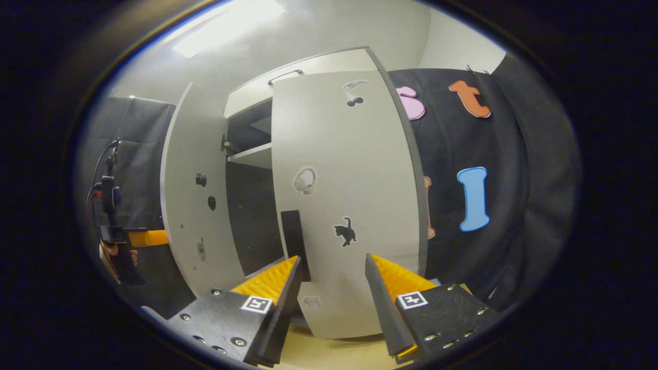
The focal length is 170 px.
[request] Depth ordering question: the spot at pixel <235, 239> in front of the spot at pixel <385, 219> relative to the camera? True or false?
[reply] False.
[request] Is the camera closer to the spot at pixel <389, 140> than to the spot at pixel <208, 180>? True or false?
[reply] True.
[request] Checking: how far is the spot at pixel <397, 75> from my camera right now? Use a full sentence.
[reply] Measured from the camera, the spot at pixel <397, 75> is 666 millimeters away.
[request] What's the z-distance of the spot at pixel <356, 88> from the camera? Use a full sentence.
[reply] The spot at pixel <356, 88> sits 308 millimeters from the camera.
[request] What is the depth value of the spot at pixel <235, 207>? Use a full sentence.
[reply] The spot at pixel <235, 207> lies at roughly 520 millimeters from the camera.
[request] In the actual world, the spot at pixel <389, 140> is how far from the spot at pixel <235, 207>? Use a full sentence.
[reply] The 3D distance between the spot at pixel <389, 140> and the spot at pixel <235, 207> comes to 541 millimeters.
